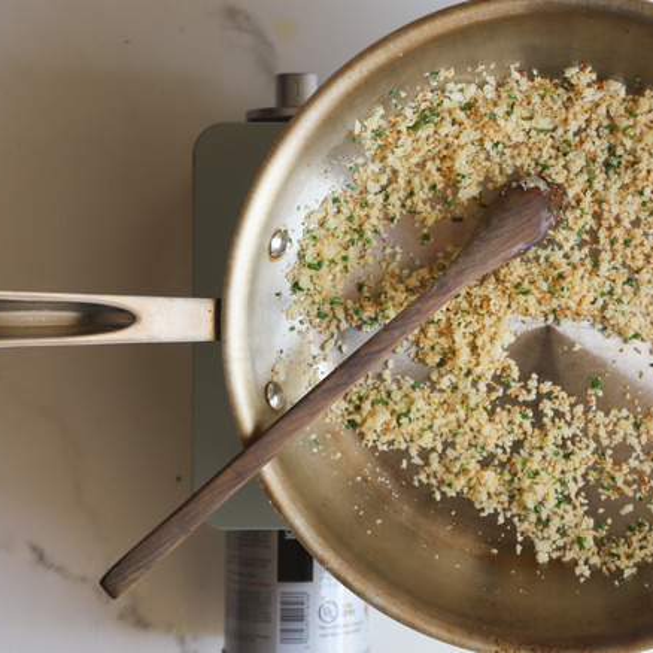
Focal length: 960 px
Input: i need the depth for the breadcrumb pile
I need it in m. No need to be exact. Number only.
Output: 0.45
Input: I'd like the distance from the camera to the wooden spoon. I need it in m. No need to be exact. Number only.
Output: 0.42
Input: In the real world, how long is the wooden spoon? I need it in m. No need to be exact. Number only.
Output: 0.25
Input: How far apart, point to point, are the wooden spoon at (467, 267) and the breadcrumb pile at (594, 273)? I need it in m. No need to be exact. Number only.
Output: 0.07
